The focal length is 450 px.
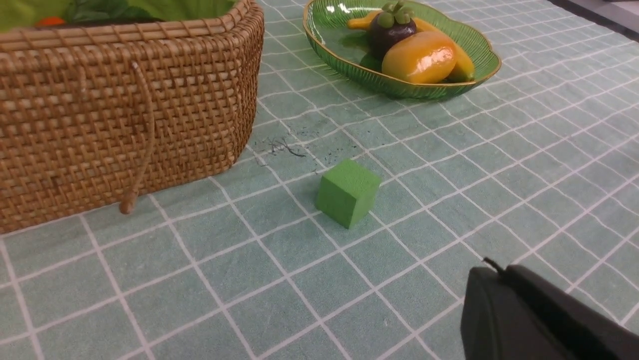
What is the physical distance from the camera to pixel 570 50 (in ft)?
2.451

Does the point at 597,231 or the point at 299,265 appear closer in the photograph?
the point at 299,265

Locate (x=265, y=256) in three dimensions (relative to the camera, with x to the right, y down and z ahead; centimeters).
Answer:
(-4.0, 5.0, 31.7)

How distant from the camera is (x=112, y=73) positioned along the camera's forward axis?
0.880 feet

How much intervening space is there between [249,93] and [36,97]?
0.491 ft

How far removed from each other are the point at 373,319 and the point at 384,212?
0.104 meters

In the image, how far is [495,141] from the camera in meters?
0.490

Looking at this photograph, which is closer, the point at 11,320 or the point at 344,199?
the point at 11,320

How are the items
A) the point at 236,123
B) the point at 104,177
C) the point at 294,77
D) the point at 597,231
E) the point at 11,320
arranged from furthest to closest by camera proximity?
the point at 294,77, the point at 597,231, the point at 236,123, the point at 104,177, the point at 11,320

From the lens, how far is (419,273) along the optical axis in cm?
33.1

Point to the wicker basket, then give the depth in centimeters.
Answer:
(100, 110), 27.7 centimeters

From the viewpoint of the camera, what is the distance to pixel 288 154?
1.333 ft

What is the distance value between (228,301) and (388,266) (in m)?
0.118

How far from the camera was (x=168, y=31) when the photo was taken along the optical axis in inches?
11.12

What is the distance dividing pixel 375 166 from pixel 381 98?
0.129 meters

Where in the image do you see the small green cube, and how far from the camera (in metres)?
(348, 192), 0.335 metres

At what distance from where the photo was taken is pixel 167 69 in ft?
0.936

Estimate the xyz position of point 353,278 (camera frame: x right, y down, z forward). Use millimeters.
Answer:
(21, 65, 317)

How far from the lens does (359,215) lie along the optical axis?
13.99 inches
